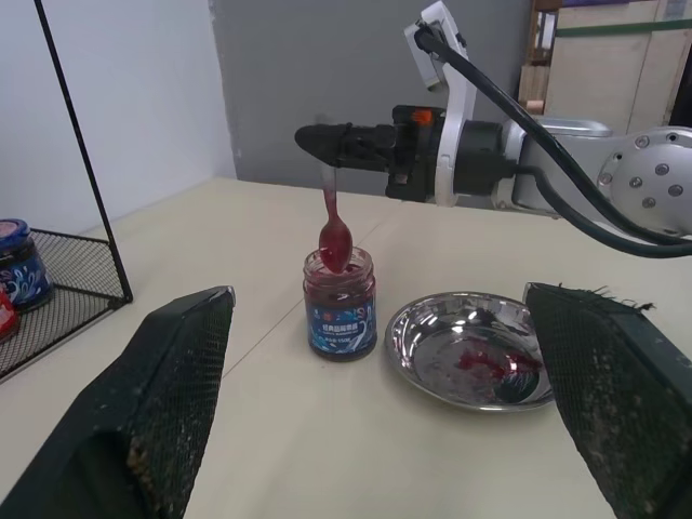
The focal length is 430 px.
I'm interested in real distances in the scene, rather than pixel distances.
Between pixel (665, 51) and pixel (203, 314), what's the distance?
Approximately 0.727 m.
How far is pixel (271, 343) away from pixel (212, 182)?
Approximately 0.574 m.
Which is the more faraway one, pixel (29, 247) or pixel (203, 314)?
Pixel (29, 247).
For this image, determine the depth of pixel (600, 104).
Approximately 0.627 m.
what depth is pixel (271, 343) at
Approximately 0.380 m.
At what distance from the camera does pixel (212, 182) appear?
Approximately 0.866 m.
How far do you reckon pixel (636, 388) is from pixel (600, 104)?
Approximately 0.701 m.
